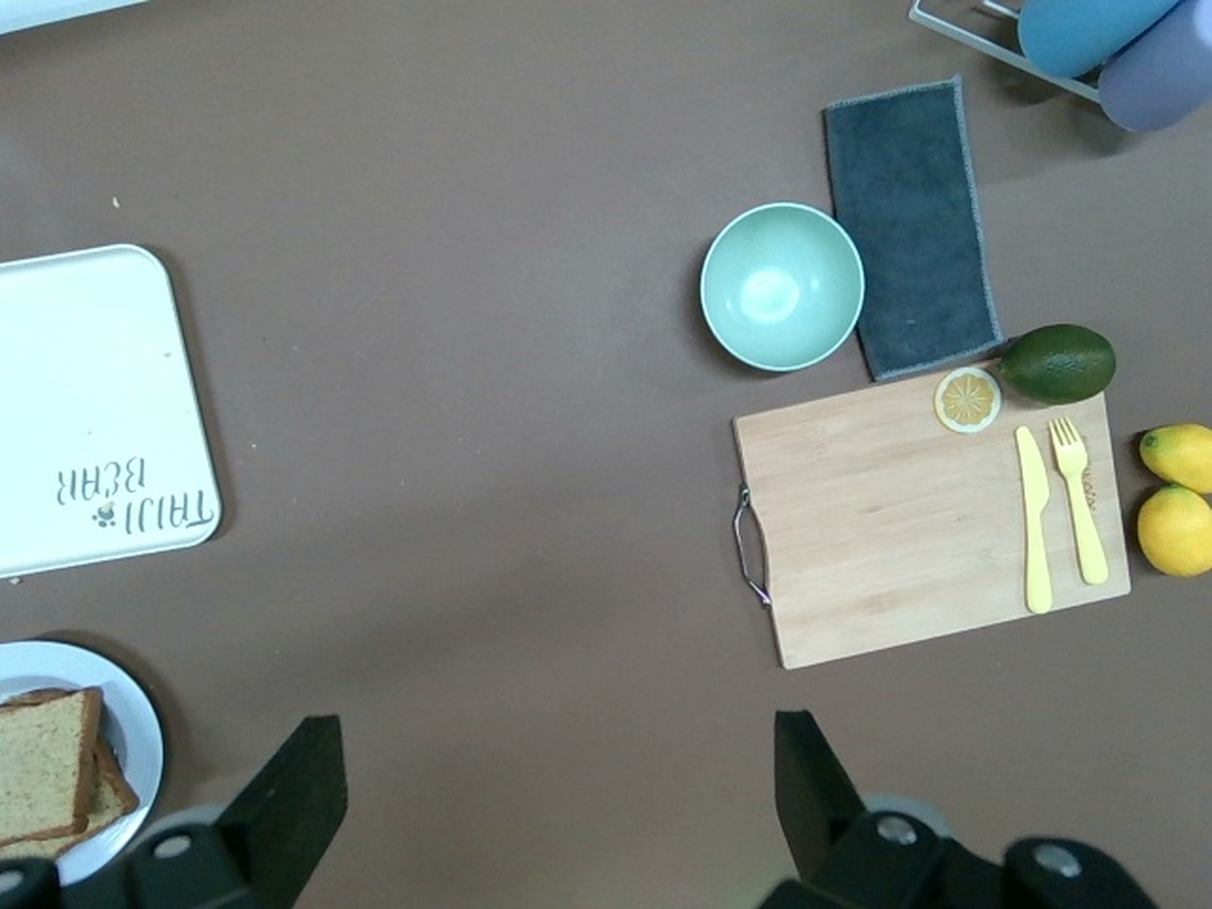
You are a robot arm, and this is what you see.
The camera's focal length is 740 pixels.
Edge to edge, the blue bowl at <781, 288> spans 13.4cm.
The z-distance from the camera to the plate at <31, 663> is 64.9cm.
